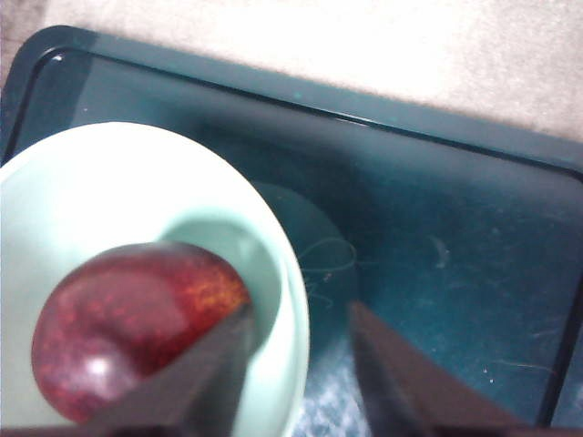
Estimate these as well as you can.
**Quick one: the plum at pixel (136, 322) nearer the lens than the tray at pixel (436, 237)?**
yes

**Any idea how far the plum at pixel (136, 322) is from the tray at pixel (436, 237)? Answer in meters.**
0.10 m

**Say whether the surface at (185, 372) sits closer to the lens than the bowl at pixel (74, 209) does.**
yes

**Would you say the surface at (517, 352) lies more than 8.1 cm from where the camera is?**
yes

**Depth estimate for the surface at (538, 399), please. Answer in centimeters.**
14 cm

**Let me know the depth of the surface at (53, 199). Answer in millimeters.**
138 mm

